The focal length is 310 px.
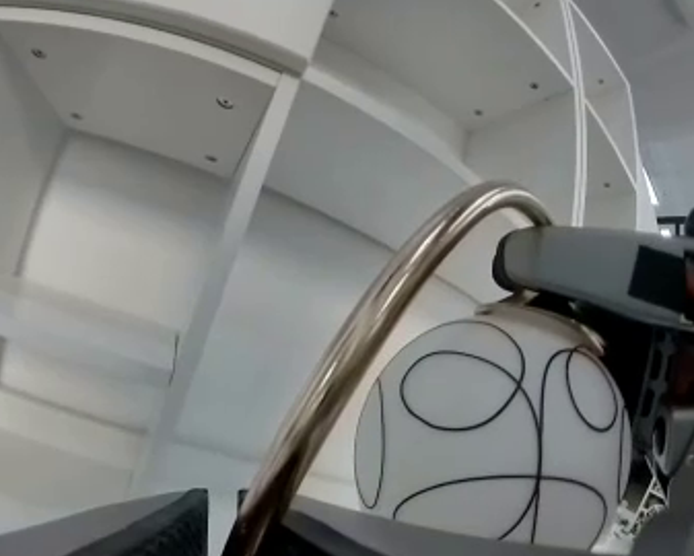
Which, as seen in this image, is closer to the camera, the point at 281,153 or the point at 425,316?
the point at 281,153

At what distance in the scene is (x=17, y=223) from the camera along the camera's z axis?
249 millimetres

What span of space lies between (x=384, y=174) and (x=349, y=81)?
0.299 meters

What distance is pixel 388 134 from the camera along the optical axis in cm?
28.4

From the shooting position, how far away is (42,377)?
0.282 metres

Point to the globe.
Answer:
[503, 431]

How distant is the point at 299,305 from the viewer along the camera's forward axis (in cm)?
48.5

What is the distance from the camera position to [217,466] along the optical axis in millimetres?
401

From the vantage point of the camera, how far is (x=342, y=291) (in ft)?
1.715

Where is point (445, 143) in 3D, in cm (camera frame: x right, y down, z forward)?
(20.2, -26.3, 63.9)

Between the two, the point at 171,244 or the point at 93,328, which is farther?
the point at 171,244

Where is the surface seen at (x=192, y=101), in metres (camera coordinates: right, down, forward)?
(-0.128, -0.170, 0.253)

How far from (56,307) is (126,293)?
0.475ft

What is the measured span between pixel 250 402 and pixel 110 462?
24.4cm

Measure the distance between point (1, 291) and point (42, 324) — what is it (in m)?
0.106

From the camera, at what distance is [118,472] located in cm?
30.5

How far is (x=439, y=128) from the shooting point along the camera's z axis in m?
0.633

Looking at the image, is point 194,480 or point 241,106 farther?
point 194,480
